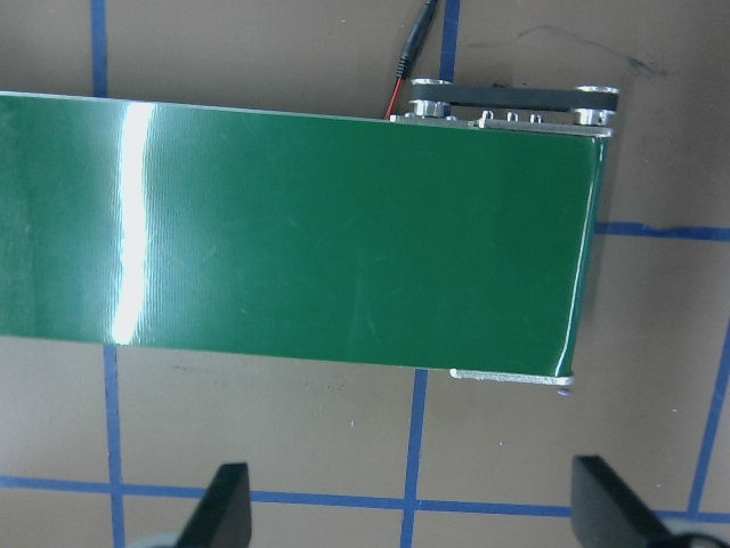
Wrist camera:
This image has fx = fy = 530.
- Let me know the depth of the surface at (63,335).
- The depth of the surface at (63,335) is 33.2 cm.
- distance from the surface at (353,163) to the surface at (378,481)?
- Measured point to point, the surface at (353,163) and the surface at (378,481) are 26.7 cm apart.
- Give me the depth of the surface at (697,67).
- Along the camera's viewing axis, the surface at (697,67) is 36.6 cm out.
